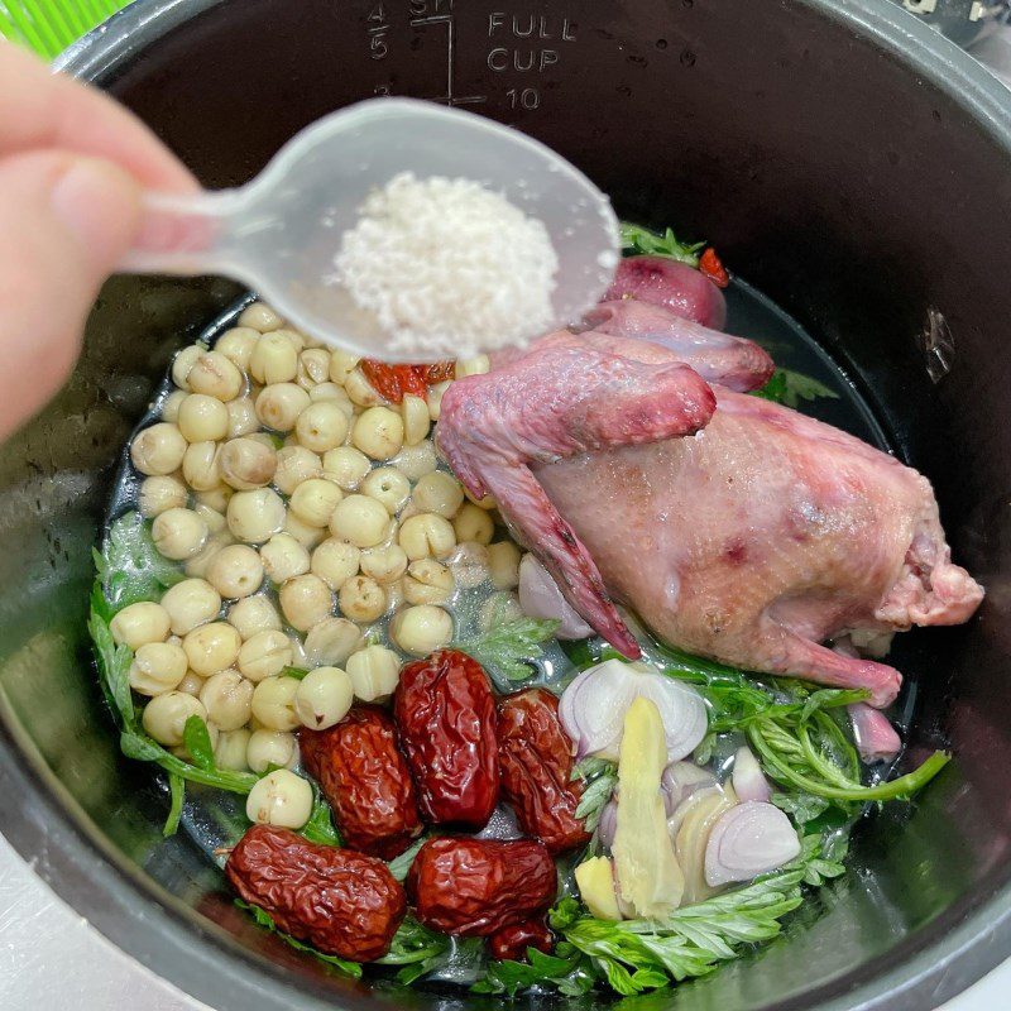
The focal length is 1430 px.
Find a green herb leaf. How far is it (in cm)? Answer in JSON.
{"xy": [686, 935], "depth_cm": 28.0}
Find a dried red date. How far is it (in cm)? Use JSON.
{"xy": [449, 737], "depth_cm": 29.2}
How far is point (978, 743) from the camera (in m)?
0.292
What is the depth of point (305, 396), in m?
0.334
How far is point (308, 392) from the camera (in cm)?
33.8
